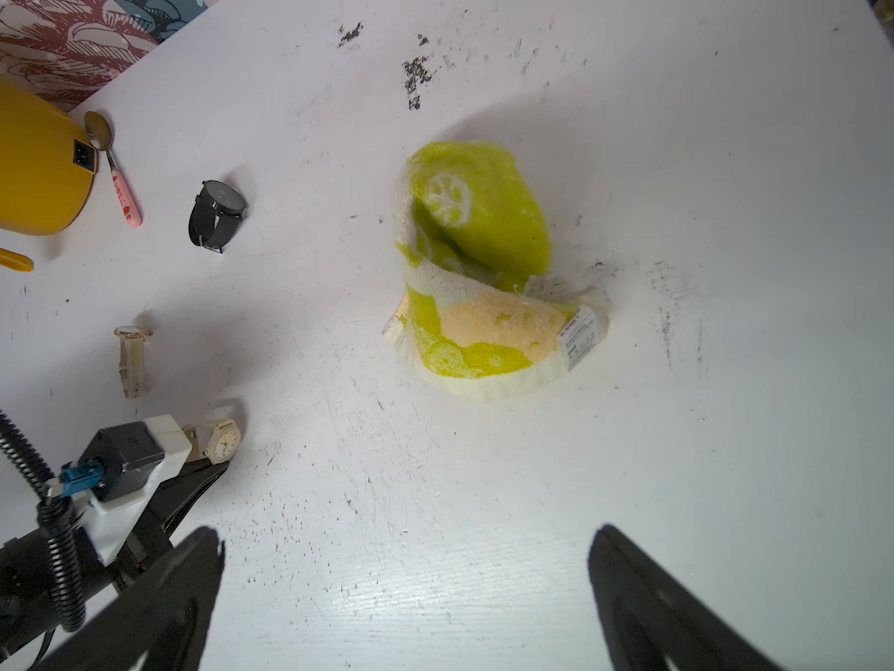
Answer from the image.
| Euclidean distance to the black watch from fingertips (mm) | 361 |
